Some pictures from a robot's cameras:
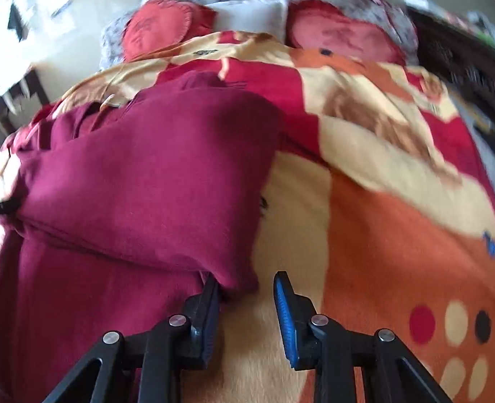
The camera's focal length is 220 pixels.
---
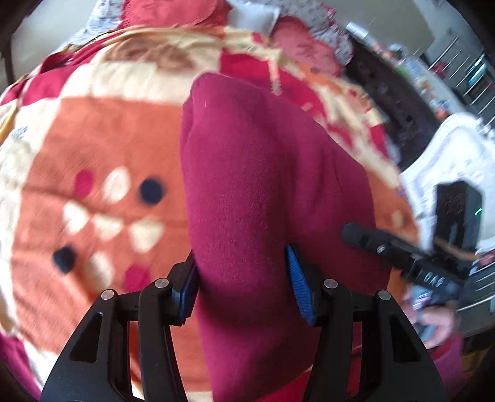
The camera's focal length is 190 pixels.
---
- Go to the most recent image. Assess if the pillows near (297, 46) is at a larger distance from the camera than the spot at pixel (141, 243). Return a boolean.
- true
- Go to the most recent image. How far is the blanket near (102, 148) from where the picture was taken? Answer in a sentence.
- The blanket near (102, 148) is at a depth of 0.176 metres.
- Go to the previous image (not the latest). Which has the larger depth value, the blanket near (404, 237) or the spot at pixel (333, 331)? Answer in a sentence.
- Between the blanket near (404, 237) and the spot at pixel (333, 331), the greater distance from the camera belongs to the blanket near (404, 237).
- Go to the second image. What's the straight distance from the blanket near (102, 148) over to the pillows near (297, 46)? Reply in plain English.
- Straight-line distance, the blanket near (102, 148) to the pillows near (297, 46): 0.853 metres.
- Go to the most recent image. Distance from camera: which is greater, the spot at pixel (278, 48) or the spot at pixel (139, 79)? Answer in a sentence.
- Comparing the spot at pixel (139, 79) and the spot at pixel (278, 48), the more distant object is the spot at pixel (278, 48).
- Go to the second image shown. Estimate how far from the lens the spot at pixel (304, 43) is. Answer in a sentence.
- The spot at pixel (304, 43) is at a depth of 0.608 metres.
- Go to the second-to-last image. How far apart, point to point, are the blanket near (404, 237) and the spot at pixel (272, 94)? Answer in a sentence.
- A string stretched from the blanket near (404, 237) to the spot at pixel (272, 94) would measure 0.246 metres.
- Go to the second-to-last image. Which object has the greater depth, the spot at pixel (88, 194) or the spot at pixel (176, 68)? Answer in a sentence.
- Out of the spot at pixel (88, 194) and the spot at pixel (176, 68), the one further from the camera is the spot at pixel (176, 68).
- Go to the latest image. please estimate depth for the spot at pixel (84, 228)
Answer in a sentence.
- The estimated depth of the spot at pixel (84, 228) from the camera is 0.143 metres.
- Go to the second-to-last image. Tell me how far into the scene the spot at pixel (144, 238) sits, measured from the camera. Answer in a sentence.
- The spot at pixel (144, 238) appears at a camera distance of 0.124 metres.
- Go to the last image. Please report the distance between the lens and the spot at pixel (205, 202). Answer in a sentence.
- From where the picture was taken, the spot at pixel (205, 202) is about 0.110 metres away.
